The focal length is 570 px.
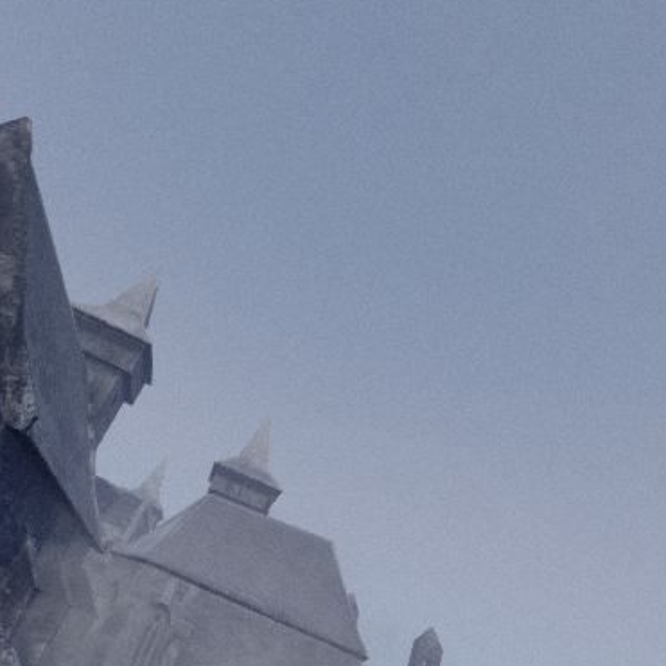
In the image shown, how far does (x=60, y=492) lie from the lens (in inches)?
505

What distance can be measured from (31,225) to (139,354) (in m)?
11.5

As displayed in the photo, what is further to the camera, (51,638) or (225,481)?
(225,481)

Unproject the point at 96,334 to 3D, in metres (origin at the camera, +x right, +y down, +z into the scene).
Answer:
(-10.48, 0.10, 23.79)

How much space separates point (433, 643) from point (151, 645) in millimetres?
24167

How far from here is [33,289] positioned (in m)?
12.6

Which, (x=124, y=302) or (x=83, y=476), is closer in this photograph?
(x=83, y=476)

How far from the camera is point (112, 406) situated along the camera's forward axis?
24447 mm

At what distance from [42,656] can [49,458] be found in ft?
24.0

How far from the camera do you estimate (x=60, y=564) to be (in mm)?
15626

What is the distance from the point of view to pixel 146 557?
78.3 ft

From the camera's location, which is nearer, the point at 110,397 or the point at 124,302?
the point at 110,397

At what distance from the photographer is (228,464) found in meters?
34.5

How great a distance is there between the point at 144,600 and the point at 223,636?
370cm

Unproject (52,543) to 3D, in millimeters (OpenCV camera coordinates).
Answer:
(-8118, 6071, 15194)

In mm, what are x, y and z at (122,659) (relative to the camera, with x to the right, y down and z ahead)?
(-8682, 13432, 21831)

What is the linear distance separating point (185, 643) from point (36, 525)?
11.6m

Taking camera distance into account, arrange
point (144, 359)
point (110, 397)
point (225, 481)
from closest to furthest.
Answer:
point (110, 397)
point (144, 359)
point (225, 481)

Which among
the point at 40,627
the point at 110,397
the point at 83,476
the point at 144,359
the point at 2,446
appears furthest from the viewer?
the point at 144,359

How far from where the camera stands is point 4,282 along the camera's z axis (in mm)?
10671

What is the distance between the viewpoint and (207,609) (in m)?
23.2

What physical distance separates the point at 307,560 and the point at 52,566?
45.6ft

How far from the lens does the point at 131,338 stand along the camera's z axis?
24.2 m
